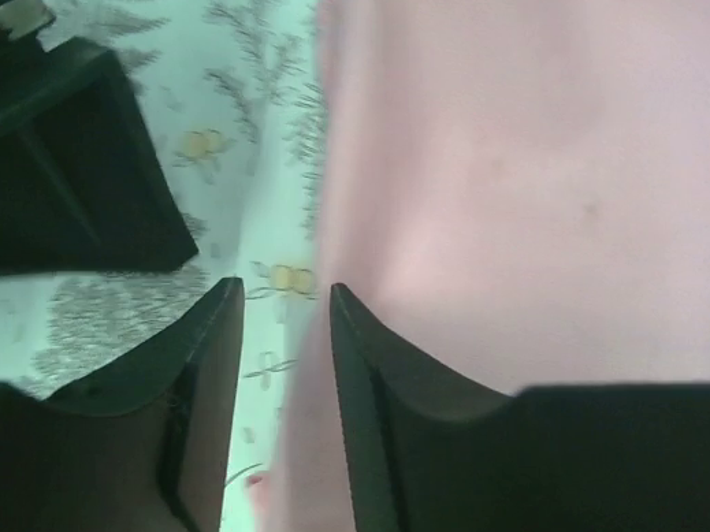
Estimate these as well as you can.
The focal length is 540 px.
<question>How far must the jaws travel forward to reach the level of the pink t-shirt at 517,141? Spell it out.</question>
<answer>six centimetres</answer>
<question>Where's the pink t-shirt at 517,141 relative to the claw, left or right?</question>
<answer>right</answer>
